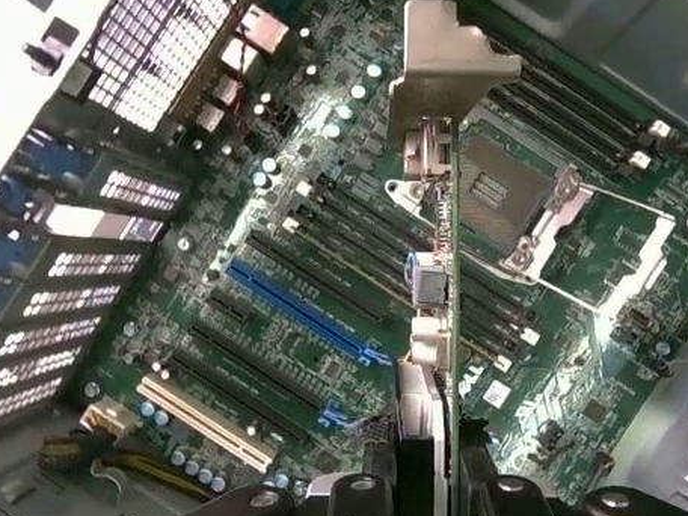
<question>300mm — is the gpu seen at (429,349) closer than that to the camera?</question>
<answer>yep</answer>
<question>What's the as-the-crow-flies distance from the CPU socket seen at (521,198) to the gpu seen at (429,349), in millimeters? Roughly is fine. Just the number.</question>
<answer>205</answer>
<question>camera to pixel (479,465) distance pls
Answer in millimeters. Roughly is fine. Just the number.</question>
<answer>125</answer>
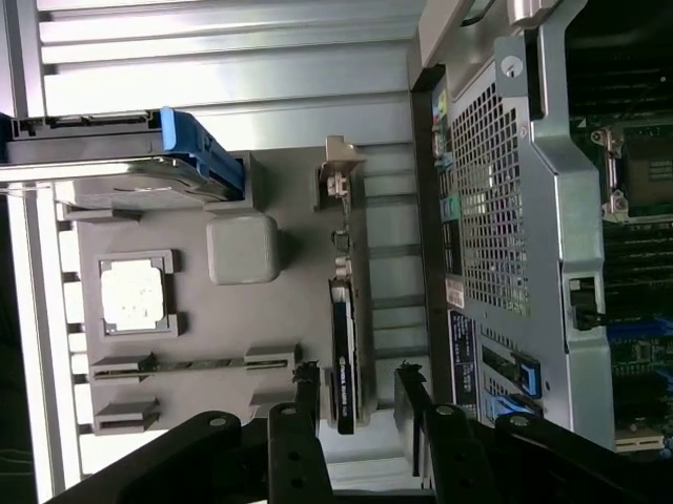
<question>140mm — is the gpu seen at (344,363) closer than that to the camera?</question>
<answer>nope</answer>
<question>What's the as-the-crow-flies distance from the case wall seen at (494,200) to the gpu seen at (344,363), in millimeters? Roughly is fine. Just the number.</question>
<answer>123</answer>
<question>camera to the case wall seen at (494,200) distance pls
Answer in millimeters. Roughly is fine. Just the number.</question>
<answer>207</answer>
